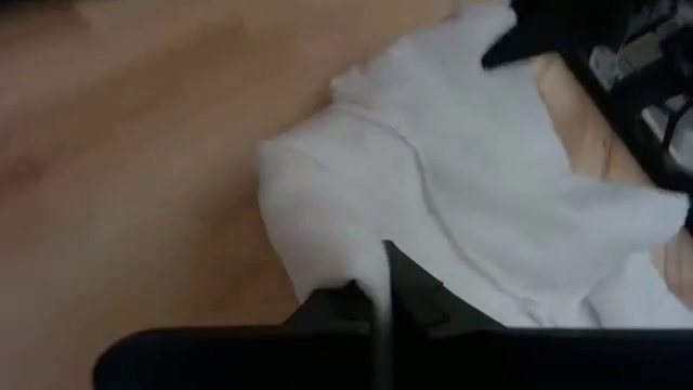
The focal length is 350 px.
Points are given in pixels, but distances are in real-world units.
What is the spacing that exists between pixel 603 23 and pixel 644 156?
0.413 metres

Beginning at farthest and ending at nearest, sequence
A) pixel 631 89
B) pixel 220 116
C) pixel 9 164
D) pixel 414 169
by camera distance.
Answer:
pixel 631 89 → pixel 414 169 → pixel 220 116 → pixel 9 164

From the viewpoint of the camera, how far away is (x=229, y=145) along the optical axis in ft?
0.611

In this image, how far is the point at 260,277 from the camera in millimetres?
172

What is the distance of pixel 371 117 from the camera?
23.1cm

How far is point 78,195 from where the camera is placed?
0.143 metres

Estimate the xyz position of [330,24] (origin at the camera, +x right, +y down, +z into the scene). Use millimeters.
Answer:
(-14, -130, 260)

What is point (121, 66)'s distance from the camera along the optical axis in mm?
170

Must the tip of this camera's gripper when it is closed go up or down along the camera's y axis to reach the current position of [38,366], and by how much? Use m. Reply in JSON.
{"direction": "down", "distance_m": 0.040}

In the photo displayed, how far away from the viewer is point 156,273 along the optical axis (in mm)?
149

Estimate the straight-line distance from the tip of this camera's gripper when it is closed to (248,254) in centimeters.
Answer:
8.7

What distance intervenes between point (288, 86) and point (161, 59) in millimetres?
71

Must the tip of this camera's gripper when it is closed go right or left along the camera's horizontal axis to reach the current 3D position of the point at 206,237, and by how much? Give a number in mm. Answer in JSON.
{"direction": "left", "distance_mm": 77}

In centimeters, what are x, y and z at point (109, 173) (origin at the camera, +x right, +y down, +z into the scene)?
(-10.5, -1.1, 15.2)

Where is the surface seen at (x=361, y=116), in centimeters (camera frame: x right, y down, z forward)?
(0.8, -5.4, 22.9)

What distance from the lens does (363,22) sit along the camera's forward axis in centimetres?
28.1

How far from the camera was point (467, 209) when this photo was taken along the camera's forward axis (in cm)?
25.8

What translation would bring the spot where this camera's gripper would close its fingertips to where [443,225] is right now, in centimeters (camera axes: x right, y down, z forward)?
(5.6, 0.0, 13.8)

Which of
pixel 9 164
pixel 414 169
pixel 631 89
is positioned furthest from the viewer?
pixel 631 89

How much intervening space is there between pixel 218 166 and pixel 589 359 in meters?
0.173

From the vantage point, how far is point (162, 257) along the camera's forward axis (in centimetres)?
15.2

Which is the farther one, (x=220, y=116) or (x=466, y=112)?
(x=466, y=112)

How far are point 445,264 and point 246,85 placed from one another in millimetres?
171

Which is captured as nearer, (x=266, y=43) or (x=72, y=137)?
(x=72, y=137)

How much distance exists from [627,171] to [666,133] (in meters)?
0.083

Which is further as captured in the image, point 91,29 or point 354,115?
point 354,115
